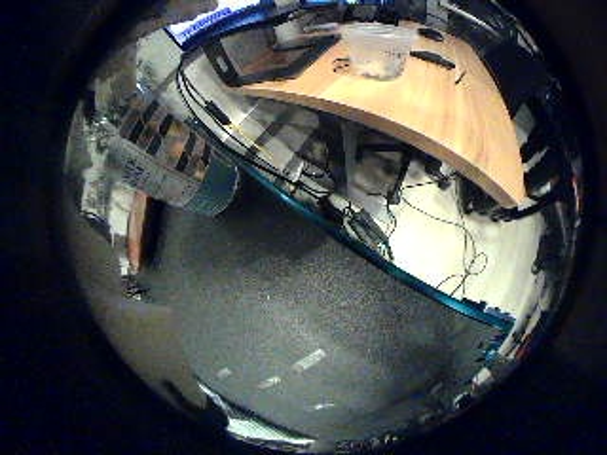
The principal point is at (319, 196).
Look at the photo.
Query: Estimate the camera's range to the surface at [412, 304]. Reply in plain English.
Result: About 7.6 cm from the camera.
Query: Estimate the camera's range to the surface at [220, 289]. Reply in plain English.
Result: About 10.6 cm from the camera.
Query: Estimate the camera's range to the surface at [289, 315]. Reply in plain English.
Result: About 9.0 cm from the camera.
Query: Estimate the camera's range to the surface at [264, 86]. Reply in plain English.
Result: About 23.9 cm from the camera.
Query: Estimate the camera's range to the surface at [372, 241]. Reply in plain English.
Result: About 74.5 cm from the camera.
